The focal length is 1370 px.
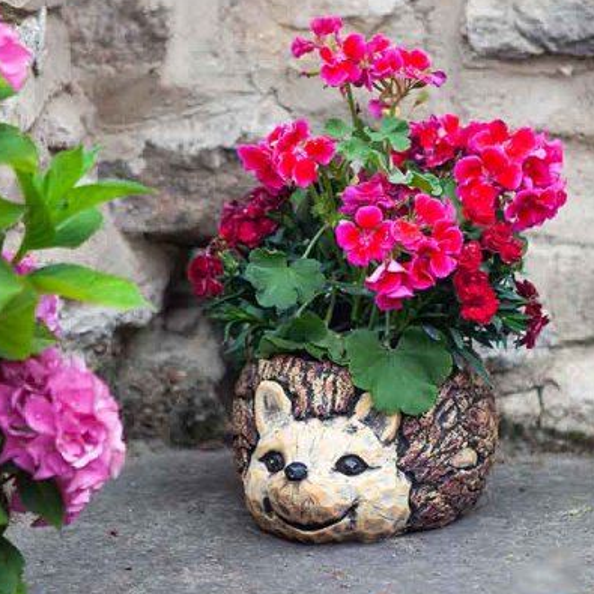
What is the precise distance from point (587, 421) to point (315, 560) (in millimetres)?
836

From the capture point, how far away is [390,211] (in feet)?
7.10

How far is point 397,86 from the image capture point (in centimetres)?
231

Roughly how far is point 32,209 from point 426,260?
2.25 ft

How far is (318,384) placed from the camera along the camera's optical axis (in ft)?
7.09

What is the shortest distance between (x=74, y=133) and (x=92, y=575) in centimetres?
94

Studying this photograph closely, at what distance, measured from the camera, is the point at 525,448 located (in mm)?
2710

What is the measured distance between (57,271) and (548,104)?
4.29 ft

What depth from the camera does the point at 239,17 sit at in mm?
2680

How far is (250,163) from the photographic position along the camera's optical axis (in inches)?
90.0

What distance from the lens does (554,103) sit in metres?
2.64

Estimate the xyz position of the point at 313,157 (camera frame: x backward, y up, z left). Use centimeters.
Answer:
(-221, 23, -3)

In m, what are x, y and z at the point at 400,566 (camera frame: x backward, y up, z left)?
(-2.03, -0.40, -0.16)

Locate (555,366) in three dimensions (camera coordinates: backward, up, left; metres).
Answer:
(-2.69, -0.14, -0.51)

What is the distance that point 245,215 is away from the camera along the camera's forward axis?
7.64 feet

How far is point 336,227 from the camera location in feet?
7.41

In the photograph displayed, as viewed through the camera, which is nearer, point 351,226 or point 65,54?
point 351,226

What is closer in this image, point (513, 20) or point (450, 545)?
point (450, 545)

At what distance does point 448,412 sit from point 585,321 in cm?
60

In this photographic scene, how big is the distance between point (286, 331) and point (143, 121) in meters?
0.71

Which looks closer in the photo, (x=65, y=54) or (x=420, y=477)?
(x=420, y=477)
